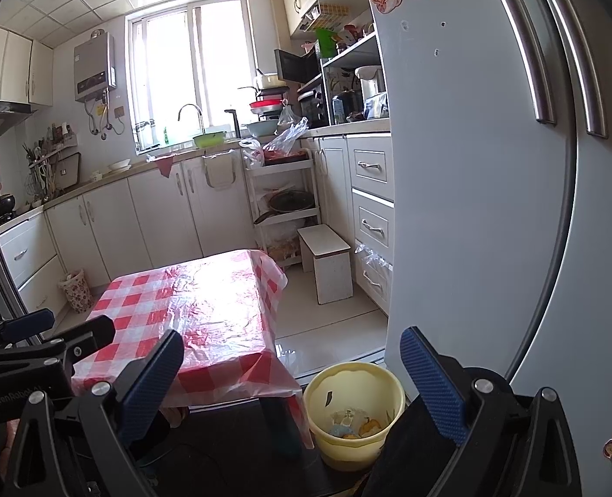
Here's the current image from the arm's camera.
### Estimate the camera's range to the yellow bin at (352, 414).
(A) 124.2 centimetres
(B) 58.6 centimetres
(B) 58.6 centimetres

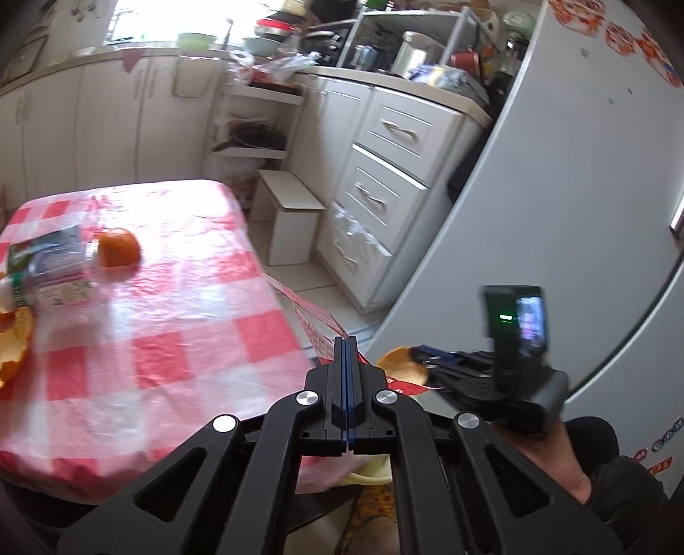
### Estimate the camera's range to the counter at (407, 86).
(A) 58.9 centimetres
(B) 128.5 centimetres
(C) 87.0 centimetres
(A) 58.9 centimetres

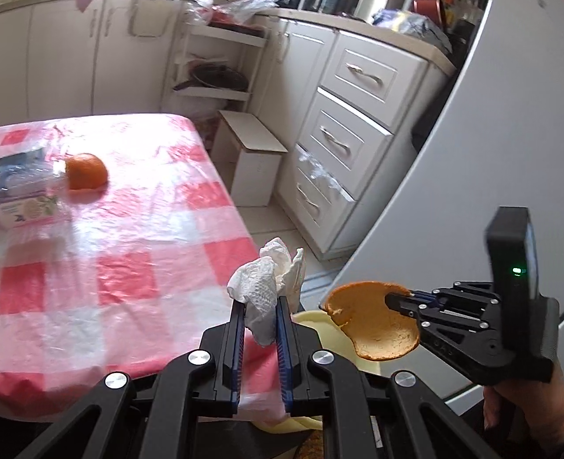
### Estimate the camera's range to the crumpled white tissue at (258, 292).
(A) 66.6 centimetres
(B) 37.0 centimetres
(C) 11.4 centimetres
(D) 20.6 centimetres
(C) 11.4 centimetres

